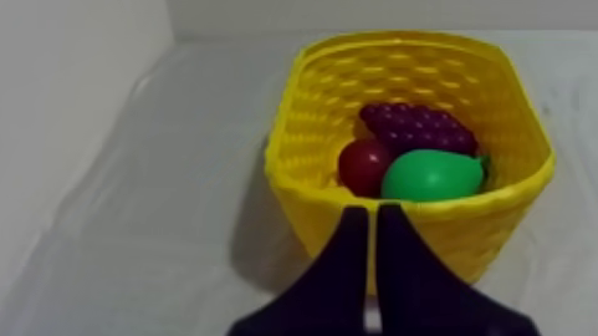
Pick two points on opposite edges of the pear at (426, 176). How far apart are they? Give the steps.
True size ≈ 7.8 cm
Edges: (384, 176), (483, 176)
Size in pixels = 483 − 384 = 99 px
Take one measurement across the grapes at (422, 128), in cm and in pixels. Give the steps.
True size ≈ 8.8 cm
Edges: (370, 130), (467, 127)
Size in pixels = √((467 − 370)² + (130 − 127)²) = 97 px
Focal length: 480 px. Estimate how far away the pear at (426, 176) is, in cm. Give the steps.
Depth = focal length × true size / size in pixels = 480 × 7.8 / 99 = 37.8 cm
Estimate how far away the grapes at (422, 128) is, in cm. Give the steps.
Depth = focal length × true size / size in pixels = 480 × 8.8 / 97 = 43.5 cm
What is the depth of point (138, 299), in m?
0.33
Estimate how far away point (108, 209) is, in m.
0.42
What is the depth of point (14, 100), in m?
0.36
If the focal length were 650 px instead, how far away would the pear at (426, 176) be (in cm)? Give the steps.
Depth = focal length × true size / size in pixels = 650 × 7.8 / 99 = 51.2 cm
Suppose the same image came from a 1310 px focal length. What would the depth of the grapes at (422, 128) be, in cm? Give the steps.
Depth = focal length × true size / size in pixels = 1310 × 8.8 / 97 = 118.8 cm
